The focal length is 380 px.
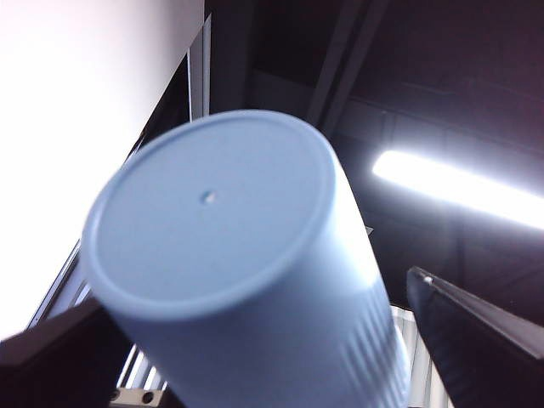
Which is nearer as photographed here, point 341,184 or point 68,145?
point 341,184

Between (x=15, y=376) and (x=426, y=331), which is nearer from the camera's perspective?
(x=15, y=376)

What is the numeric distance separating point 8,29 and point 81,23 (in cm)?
21.7

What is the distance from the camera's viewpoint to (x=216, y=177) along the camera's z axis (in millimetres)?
90

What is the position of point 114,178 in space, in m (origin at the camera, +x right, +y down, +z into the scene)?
(-0.041, -0.006, 0.096)

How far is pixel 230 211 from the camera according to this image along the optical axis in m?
0.083

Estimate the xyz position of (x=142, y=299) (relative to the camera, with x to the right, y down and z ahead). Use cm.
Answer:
(-2.6, 1.8, 7.3)

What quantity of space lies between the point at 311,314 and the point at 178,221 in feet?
0.114

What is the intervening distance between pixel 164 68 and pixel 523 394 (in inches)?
59.05

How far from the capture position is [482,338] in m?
0.086

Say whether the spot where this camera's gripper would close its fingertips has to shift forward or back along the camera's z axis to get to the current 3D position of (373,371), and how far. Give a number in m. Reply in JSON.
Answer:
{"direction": "back", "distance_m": 0.035}

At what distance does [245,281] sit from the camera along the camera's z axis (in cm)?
7.2

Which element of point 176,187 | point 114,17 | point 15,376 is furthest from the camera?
point 114,17

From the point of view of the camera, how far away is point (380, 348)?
0.099 m

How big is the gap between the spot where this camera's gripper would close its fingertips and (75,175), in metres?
1.178

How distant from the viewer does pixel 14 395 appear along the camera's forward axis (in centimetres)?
6.7

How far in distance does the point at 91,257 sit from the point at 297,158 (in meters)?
0.049

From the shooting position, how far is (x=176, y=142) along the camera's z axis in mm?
101

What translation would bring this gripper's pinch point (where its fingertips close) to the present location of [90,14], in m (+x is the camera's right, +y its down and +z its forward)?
(-0.461, -0.493, 0.819)

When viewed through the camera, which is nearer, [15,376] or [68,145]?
[15,376]

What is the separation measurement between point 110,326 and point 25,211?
1.098m

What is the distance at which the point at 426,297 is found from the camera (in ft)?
0.359

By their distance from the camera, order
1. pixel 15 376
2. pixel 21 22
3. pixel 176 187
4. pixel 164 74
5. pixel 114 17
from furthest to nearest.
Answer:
pixel 164 74 > pixel 114 17 > pixel 21 22 > pixel 176 187 > pixel 15 376

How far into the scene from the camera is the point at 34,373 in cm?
7.2

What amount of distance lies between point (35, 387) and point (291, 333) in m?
0.049

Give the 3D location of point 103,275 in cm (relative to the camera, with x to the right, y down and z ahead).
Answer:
(-3.5, 1.4, 7.9)

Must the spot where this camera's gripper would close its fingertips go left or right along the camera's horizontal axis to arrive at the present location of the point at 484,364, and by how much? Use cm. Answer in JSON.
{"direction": "right", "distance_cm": 4.5}
